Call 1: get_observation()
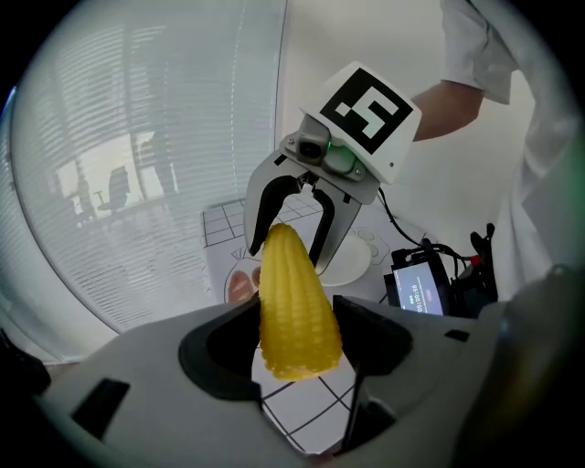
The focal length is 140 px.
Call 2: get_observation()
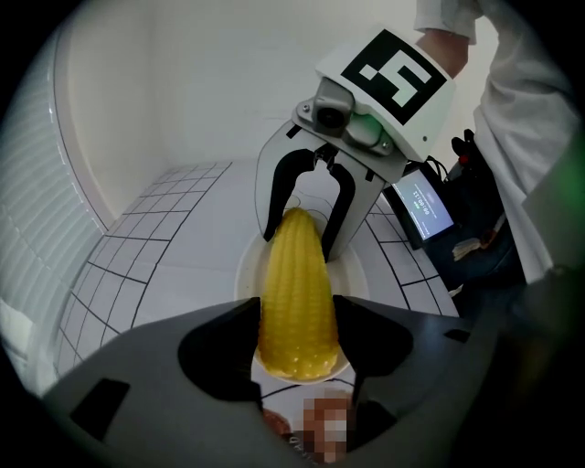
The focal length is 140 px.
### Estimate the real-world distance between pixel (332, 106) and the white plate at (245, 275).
Roughly 151 millimetres.

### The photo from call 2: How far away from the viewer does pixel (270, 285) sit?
Roughly 94 millimetres.

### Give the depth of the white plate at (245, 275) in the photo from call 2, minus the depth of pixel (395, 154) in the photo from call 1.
47 millimetres.

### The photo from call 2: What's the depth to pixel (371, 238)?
Roughly 187 millimetres.

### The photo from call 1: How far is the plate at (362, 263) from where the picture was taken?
Roughly 257 millimetres.

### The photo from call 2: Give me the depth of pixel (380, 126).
Roughly 72 millimetres.

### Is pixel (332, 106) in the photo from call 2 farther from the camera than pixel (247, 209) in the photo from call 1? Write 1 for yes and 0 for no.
0

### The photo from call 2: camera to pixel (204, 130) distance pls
Roughly 303 millimetres.

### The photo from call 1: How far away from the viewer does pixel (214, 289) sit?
Roughly 207 millimetres.

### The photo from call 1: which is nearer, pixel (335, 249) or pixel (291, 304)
Pixel (291, 304).

